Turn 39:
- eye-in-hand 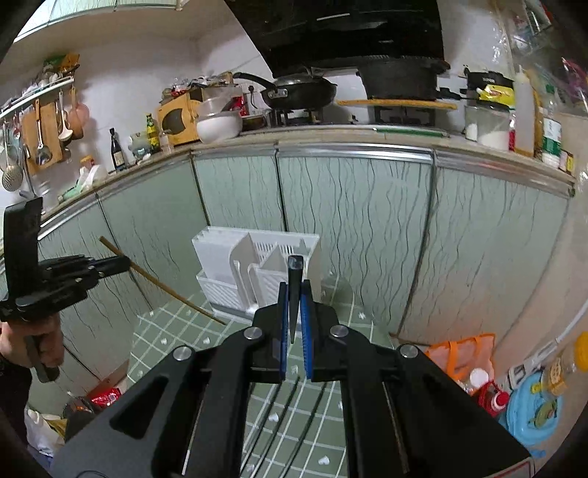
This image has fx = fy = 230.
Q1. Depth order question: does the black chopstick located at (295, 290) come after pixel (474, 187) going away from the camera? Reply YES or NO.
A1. NO

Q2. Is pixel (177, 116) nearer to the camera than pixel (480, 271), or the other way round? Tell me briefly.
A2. pixel (480, 271)

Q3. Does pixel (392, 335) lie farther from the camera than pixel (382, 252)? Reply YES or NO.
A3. YES

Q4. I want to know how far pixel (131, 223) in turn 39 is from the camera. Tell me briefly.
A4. 69.9 centimetres or so.

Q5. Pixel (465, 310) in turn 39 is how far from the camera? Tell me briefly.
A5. Maybe 52.2 centimetres.

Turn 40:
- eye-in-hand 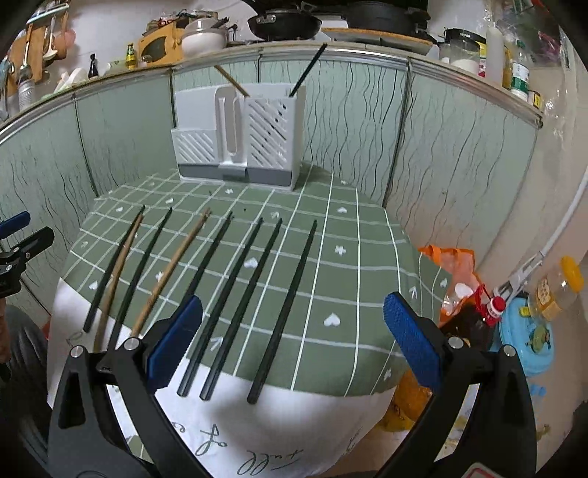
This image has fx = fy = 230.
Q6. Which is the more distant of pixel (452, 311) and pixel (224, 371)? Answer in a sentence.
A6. Pixel (452, 311) is the more distant one.

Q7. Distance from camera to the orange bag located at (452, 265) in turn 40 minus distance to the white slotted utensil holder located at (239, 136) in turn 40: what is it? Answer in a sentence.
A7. The gap is 18.2 centimetres.

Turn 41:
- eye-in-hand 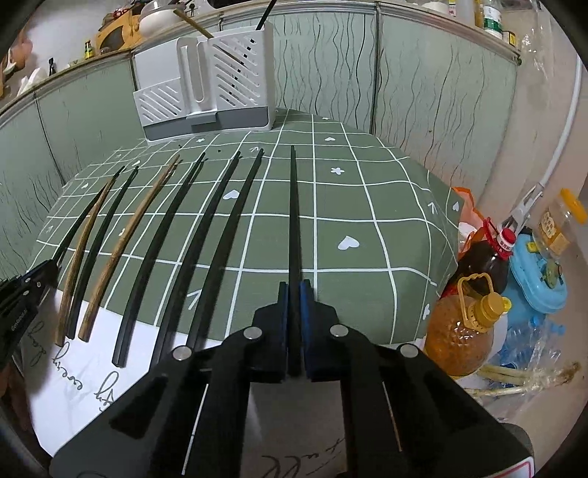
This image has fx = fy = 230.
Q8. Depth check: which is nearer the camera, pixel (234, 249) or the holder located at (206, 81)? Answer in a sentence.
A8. That's pixel (234, 249).

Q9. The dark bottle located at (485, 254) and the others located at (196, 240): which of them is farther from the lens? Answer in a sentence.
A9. The more distant is the dark bottle.

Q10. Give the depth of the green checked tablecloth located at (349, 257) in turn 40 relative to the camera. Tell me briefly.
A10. 26.7 centimetres from the camera.

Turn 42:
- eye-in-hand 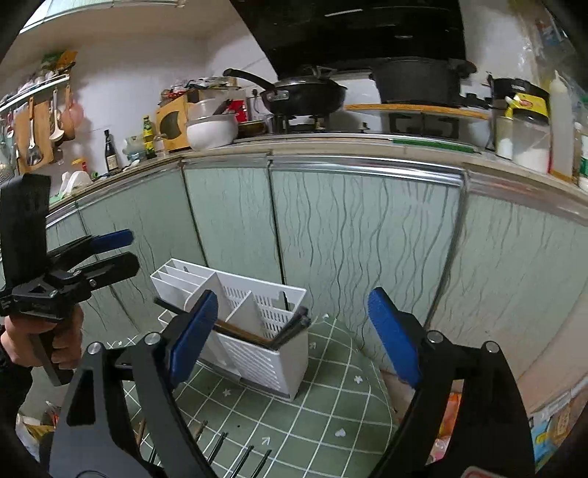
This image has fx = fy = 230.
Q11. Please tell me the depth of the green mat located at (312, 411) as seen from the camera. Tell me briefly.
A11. Roughly 26.7 centimetres from the viewpoint.

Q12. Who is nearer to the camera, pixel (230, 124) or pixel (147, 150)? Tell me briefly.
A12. Should be pixel (230, 124).

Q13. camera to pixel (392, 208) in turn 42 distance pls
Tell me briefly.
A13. Close to 41.8 centimetres.

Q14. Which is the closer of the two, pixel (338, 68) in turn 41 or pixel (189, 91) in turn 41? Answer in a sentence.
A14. It looks like pixel (189, 91) in turn 41 is nearer.

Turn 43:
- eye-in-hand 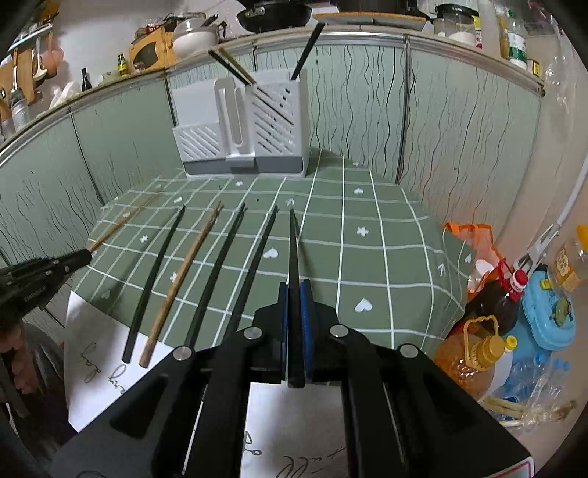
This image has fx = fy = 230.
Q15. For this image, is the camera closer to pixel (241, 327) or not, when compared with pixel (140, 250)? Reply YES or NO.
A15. YES

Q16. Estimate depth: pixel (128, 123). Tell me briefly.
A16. Estimated at 61.1 centimetres.

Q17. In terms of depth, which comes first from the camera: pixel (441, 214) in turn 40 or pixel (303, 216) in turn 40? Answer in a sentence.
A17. It's pixel (303, 216) in turn 40.

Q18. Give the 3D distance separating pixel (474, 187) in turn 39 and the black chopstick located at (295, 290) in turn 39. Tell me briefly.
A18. About 51.7 centimetres, straight-line.

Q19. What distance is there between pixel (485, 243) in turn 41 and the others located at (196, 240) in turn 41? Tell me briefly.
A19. About 52.5 centimetres.

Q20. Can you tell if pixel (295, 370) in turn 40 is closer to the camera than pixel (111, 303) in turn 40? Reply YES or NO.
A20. YES

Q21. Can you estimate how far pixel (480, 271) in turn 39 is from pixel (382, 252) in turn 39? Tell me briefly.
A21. roughly 30.6 centimetres

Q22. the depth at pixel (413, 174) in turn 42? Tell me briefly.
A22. About 36.5 centimetres from the camera.

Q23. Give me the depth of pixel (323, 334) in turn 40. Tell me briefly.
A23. Somewhere near 18.9 centimetres.

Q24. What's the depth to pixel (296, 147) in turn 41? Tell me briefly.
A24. 27.1 centimetres or so.

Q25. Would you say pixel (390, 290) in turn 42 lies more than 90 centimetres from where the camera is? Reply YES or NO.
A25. NO

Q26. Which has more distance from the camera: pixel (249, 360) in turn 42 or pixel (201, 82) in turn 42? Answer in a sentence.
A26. My answer is pixel (201, 82) in turn 42.

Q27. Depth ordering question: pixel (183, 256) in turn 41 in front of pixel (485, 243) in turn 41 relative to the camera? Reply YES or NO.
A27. YES

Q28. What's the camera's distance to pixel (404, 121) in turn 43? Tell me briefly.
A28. Maybe 50.0 centimetres.

